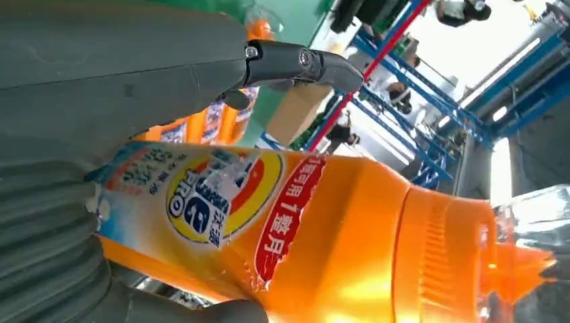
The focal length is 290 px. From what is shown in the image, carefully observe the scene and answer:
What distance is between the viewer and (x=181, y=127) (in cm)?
40.0

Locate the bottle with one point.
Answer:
[323,235]

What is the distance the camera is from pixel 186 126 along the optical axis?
0.423 m
